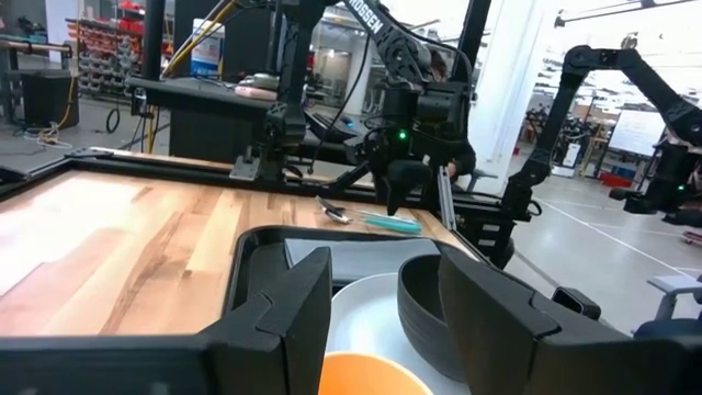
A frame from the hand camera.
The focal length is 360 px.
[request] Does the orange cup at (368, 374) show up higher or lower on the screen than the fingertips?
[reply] lower
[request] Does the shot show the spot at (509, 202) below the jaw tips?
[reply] no
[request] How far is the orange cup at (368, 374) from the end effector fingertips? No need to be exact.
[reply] 14 centimeters
